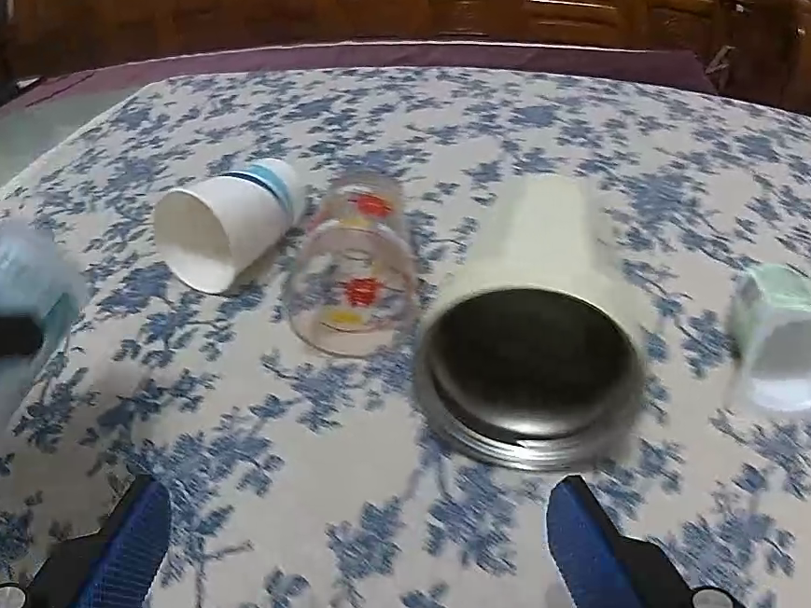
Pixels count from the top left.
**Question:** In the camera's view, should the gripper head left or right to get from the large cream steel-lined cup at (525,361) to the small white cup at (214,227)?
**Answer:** left

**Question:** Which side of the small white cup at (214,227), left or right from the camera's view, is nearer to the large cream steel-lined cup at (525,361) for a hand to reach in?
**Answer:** right

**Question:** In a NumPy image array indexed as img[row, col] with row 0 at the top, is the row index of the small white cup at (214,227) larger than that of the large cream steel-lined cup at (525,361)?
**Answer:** no

